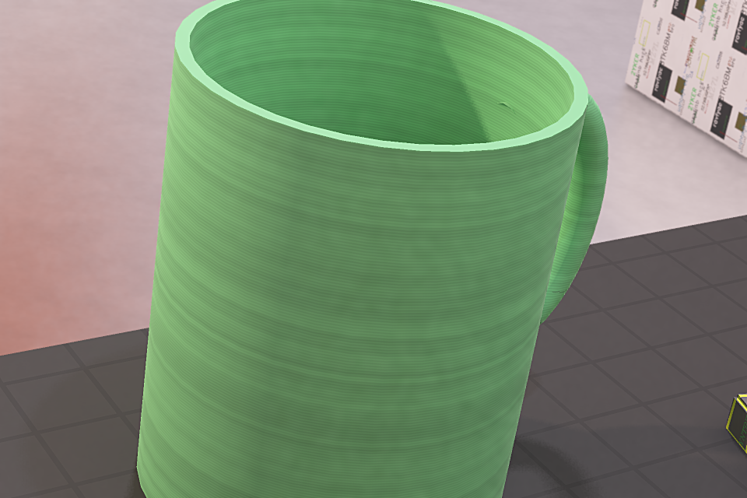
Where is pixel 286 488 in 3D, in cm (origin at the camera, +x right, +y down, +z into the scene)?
(-1.9, 5.1, 35.7)

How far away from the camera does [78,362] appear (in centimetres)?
43.4

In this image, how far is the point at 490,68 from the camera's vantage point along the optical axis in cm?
39.1

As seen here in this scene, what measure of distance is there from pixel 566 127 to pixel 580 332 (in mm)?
155

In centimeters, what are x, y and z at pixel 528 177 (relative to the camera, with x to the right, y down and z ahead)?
(3.1, -1.4, 33.4)

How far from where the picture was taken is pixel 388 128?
0.409m

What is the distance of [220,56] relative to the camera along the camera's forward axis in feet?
1.245

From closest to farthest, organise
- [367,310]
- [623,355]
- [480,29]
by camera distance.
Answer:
[367,310] → [480,29] → [623,355]

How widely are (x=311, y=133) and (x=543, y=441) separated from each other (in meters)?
0.145

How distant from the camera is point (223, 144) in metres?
0.331

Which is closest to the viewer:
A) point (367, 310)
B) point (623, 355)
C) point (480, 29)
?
point (367, 310)

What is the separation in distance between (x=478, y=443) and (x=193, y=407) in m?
0.063

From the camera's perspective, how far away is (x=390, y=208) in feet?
1.064

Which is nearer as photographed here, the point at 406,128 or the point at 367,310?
the point at 367,310

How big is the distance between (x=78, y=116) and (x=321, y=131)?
2.273 meters

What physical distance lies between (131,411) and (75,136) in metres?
2.107

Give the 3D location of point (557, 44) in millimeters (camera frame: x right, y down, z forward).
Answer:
(343, -381, 3118)

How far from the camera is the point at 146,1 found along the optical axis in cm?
301.5

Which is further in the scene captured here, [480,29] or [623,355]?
[623,355]

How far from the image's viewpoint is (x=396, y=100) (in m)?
0.406

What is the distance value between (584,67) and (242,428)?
273.6 centimetres

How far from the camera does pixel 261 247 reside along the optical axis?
334 millimetres
